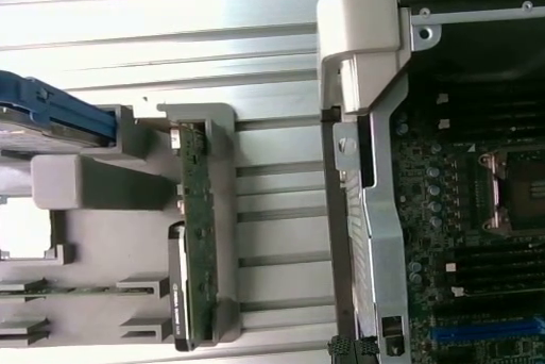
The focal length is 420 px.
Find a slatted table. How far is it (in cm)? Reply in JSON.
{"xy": [278, 210], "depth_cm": 36.8}
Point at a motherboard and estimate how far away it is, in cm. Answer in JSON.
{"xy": [501, 284], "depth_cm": 34.5}
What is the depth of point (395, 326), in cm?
20.5
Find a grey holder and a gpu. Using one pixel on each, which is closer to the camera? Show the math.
Grey holder: at (99, 182), depth ≈ 24.2 cm
Gpu: at (193, 232), depth ≈ 29.9 cm
Comparison: 24.2 < 29.9
Closer: grey holder
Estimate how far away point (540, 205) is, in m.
0.351
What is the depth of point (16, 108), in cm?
22.0
